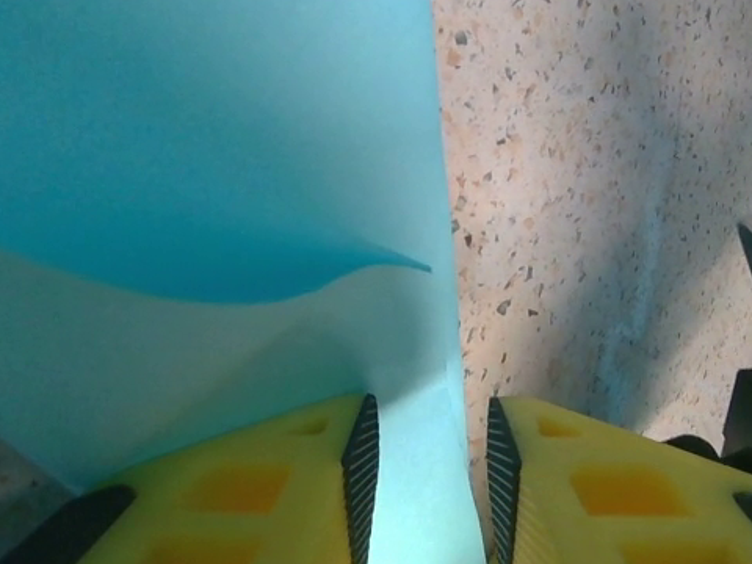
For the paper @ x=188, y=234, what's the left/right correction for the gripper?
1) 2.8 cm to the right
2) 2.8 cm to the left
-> 2
